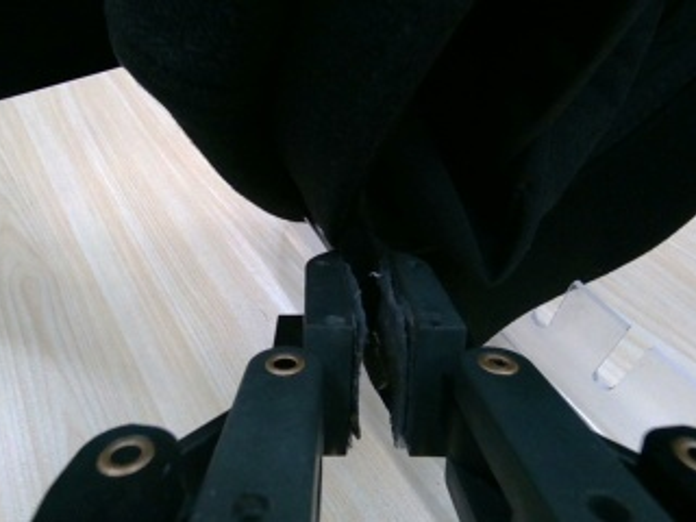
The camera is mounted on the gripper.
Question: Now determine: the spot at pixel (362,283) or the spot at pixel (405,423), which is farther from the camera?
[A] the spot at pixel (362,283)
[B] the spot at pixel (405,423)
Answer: A

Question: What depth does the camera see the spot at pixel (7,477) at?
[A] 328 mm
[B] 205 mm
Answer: B

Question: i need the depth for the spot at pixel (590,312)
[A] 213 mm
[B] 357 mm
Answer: A

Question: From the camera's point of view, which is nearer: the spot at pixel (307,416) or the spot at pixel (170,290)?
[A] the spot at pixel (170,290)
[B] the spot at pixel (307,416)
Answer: B

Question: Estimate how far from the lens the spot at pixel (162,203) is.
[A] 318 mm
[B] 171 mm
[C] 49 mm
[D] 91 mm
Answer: A

